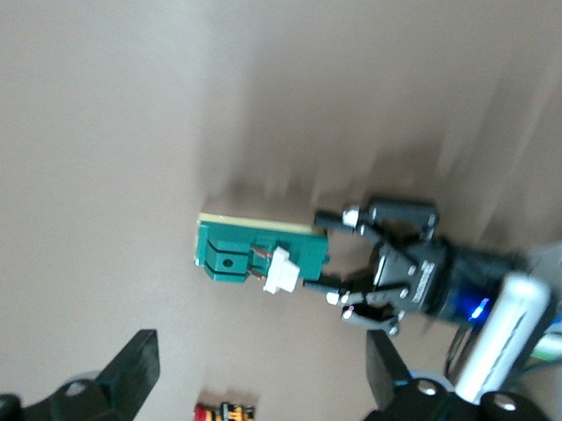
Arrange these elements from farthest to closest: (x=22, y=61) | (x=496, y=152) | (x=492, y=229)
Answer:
(x=492, y=229) > (x=496, y=152) > (x=22, y=61)

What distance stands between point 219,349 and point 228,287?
8.8 cm

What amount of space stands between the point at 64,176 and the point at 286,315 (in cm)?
25.8

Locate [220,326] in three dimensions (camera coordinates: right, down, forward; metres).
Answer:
(-0.067, 0.128, 0.392)

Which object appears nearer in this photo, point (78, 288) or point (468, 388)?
point (468, 388)

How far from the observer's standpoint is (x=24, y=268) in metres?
0.338

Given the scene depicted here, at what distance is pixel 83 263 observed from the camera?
342 millimetres

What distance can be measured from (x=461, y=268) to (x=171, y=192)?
0.259 metres

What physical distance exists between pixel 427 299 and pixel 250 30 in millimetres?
277

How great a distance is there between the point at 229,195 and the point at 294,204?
6.1 cm

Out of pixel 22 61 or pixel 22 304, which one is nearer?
pixel 22 61

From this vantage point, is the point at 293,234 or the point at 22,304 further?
the point at 22,304

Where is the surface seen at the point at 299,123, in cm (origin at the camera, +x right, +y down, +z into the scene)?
(1.6, -7.4, 30.7)

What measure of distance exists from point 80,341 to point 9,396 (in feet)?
1.044

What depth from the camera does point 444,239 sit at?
319 mm

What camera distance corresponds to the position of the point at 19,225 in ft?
1.049

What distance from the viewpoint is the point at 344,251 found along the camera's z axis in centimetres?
36.9

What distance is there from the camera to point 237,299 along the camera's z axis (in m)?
0.379

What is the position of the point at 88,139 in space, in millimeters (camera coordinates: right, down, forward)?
(-159, -59, 295)

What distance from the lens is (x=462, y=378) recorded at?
0.271 m

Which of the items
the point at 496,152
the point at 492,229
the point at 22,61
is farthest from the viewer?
the point at 492,229

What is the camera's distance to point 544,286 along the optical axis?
0.247m

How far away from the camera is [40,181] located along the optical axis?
30.5cm
